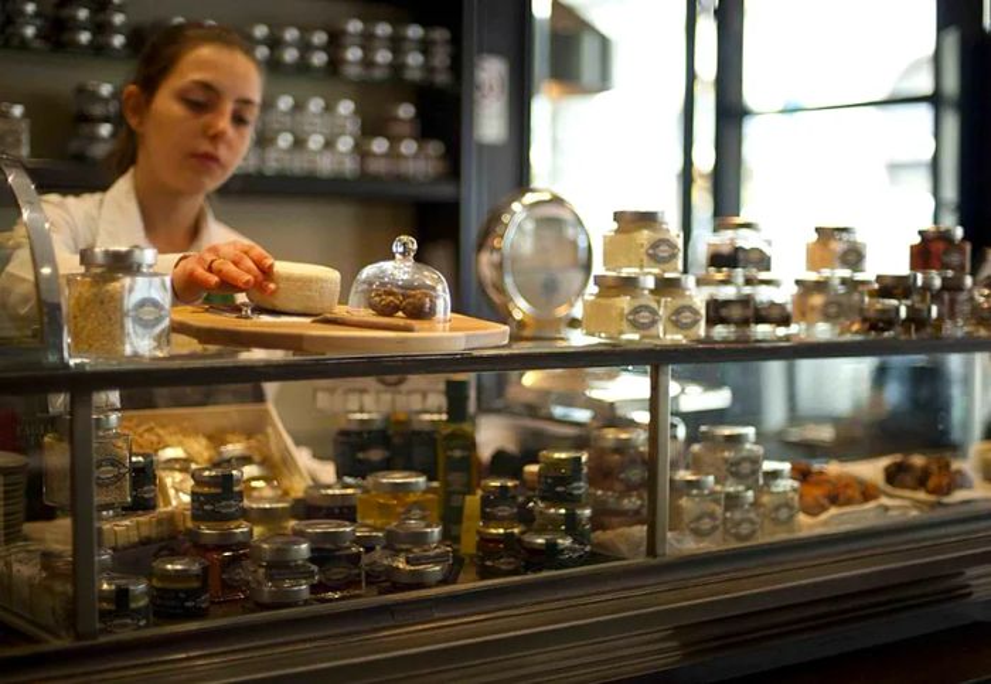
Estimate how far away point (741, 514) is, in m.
2.031
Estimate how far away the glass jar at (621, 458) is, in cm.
197.3
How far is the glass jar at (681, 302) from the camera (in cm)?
196.9
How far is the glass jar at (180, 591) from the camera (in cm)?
149.9
